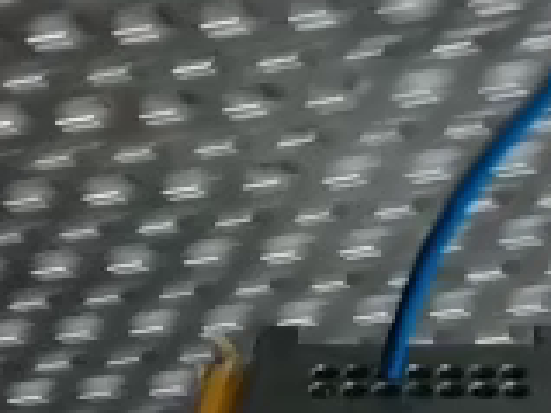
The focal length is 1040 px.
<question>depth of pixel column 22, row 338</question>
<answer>28.8 centimeters.</answer>
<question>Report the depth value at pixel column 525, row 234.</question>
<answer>25.1 centimeters.</answer>
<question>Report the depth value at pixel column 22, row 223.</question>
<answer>27.1 centimeters.</answer>
